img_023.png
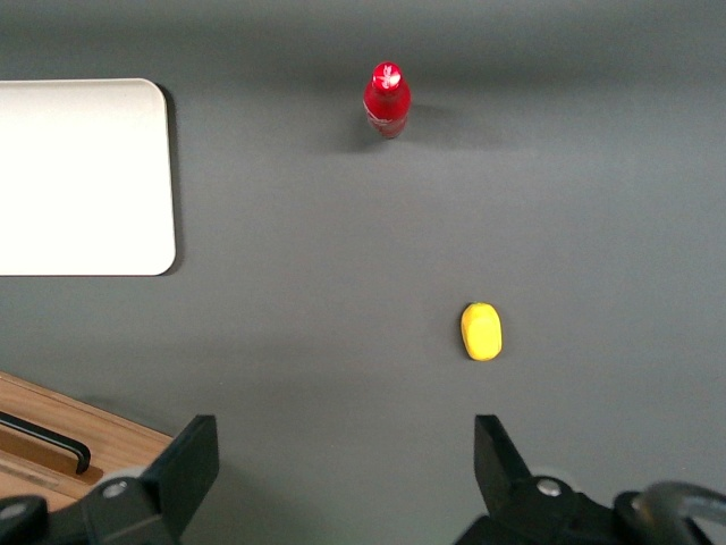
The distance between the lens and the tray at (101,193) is 608 millimeters.
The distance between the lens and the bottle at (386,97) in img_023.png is 422 millimeters.
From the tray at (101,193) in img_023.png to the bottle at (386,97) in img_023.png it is 437 millimeters.
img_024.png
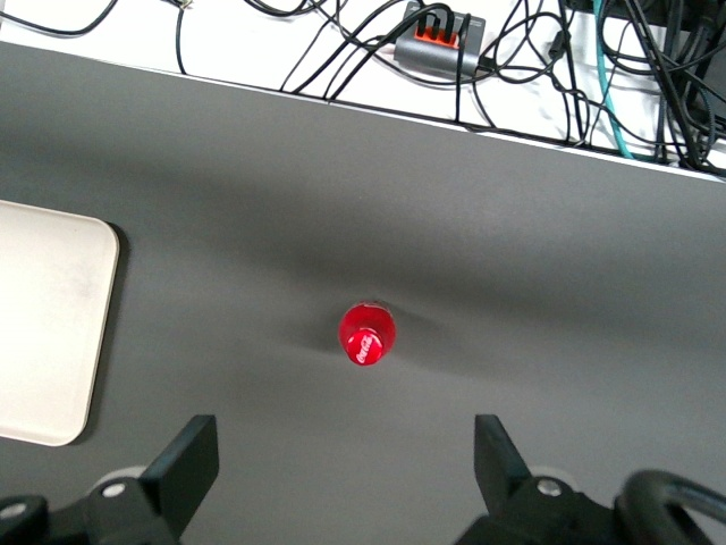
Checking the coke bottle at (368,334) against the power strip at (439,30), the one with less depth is the coke bottle.
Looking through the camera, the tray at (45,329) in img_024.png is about 503 millimeters away.
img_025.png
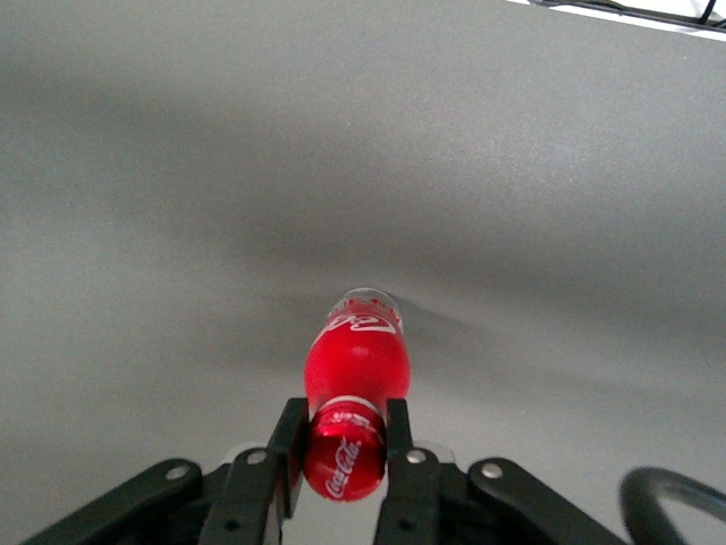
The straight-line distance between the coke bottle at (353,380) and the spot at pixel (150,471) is 83 millimeters.
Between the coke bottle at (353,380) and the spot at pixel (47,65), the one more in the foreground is the coke bottle at (353,380).
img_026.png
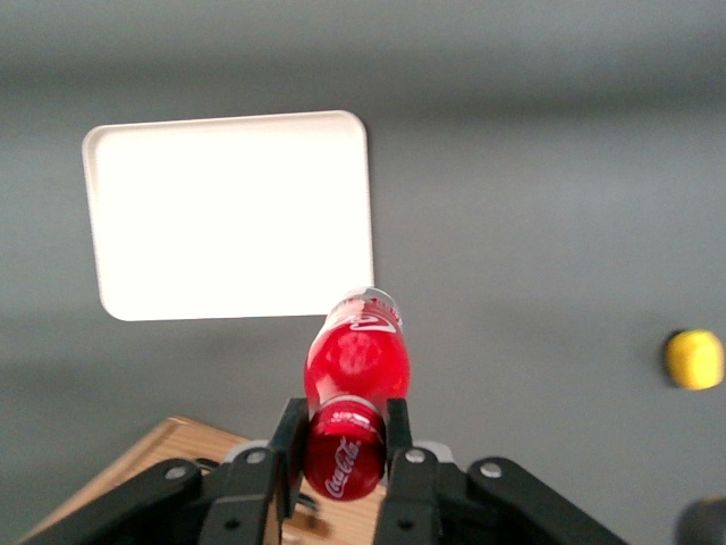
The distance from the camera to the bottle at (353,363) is 179 millimeters.
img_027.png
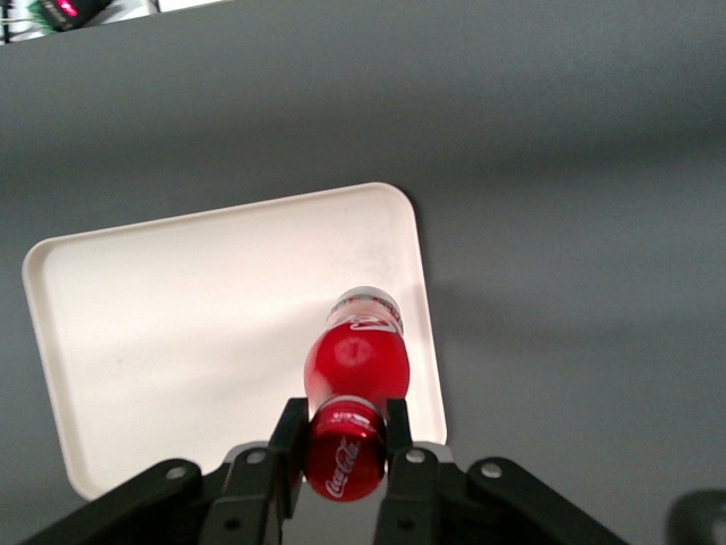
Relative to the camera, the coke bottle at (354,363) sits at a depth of 181 millimeters.
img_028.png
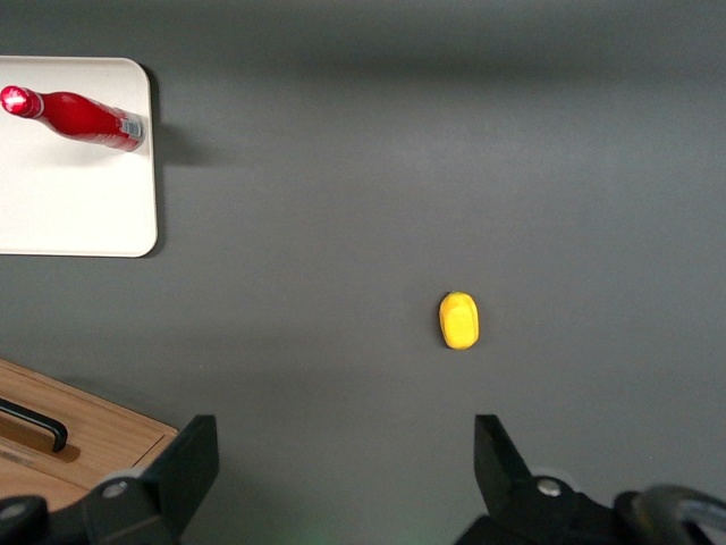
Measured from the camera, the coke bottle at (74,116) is 469 millimeters away.
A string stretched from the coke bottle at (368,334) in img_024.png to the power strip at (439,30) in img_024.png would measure 367 millimeters.
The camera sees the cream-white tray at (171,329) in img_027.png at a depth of 414 millimeters.
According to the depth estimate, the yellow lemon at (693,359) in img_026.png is 554 millimeters from the camera.
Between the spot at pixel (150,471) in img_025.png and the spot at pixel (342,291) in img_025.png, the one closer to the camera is the spot at pixel (150,471) in img_025.png.
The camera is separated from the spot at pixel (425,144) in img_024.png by 497 millimeters.
